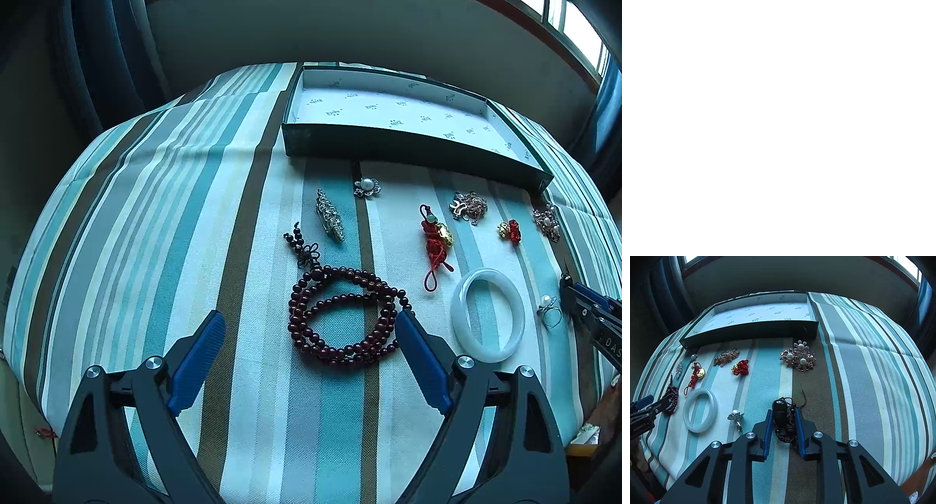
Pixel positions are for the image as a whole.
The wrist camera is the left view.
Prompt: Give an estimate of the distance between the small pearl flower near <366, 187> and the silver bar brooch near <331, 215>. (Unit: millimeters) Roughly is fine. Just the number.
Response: 44

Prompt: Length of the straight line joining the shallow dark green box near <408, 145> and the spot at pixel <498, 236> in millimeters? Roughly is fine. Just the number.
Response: 114

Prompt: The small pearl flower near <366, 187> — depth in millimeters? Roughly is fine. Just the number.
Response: 180

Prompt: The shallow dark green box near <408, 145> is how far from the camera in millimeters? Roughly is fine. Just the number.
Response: 182

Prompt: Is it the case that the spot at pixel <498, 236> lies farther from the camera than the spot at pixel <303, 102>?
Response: No.

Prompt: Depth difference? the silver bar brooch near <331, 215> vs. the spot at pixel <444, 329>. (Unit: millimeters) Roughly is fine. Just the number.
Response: 35

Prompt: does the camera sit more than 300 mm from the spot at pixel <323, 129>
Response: No.

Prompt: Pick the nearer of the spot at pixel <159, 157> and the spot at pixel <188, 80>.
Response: spot at pixel <159, 157>

